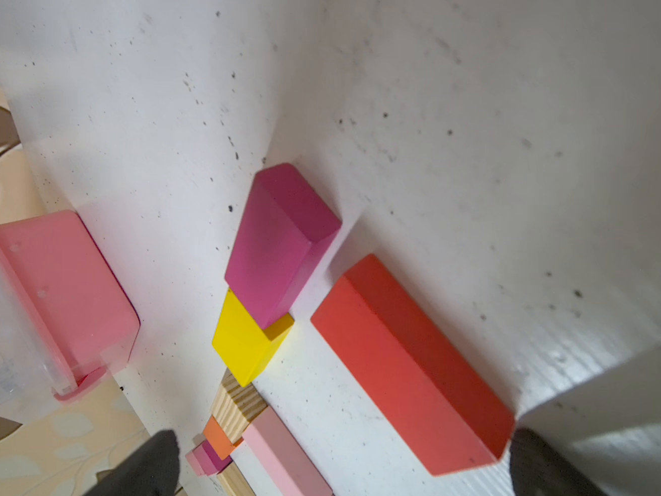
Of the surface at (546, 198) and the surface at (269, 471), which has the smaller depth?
the surface at (546, 198)
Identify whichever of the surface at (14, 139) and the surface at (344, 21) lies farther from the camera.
the surface at (14, 139)
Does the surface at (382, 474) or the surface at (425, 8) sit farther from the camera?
the surface at (382, 474)
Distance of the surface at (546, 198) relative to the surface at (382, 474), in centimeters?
13.2 centimetres
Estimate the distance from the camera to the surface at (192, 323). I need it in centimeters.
23.9 centimetres
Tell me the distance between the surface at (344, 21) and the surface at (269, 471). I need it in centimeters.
21.9 centimetres
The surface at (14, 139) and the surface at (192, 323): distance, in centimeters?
44.4 centimetres
